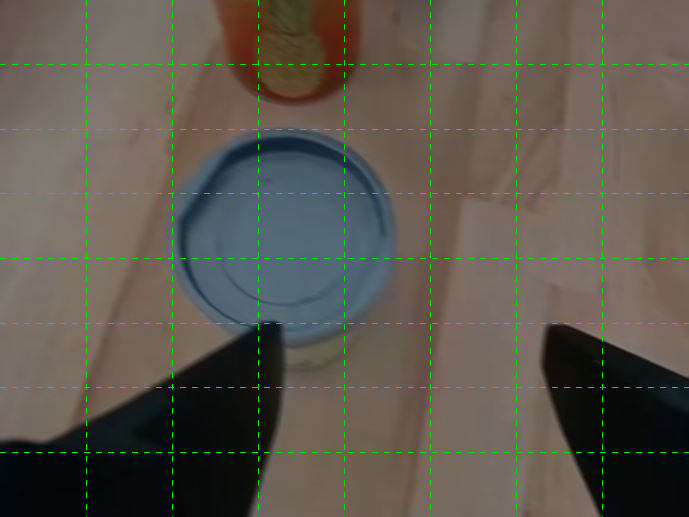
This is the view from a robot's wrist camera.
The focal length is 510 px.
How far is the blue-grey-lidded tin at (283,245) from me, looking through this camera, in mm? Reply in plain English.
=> Maybe 157 millimetres.
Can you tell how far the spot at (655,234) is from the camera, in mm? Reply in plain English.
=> It's roughly 244 millimetres from the lens.
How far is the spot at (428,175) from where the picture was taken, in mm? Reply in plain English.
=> Close to 250 millimetres.
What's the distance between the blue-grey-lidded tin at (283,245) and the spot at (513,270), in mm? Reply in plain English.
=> They're about 126 millimetres apart.
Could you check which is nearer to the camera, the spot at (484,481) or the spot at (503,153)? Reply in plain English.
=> It looks like the spot at (484,481) is nearer.
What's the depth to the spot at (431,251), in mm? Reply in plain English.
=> 238 millimetres or so.
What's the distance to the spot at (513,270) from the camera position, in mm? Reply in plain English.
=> Approximately 236 millimetres.
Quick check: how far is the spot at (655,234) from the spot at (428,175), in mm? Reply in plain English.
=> That's roughly 118 millimetres.
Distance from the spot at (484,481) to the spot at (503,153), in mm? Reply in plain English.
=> Somewhere around 155 millimetres.
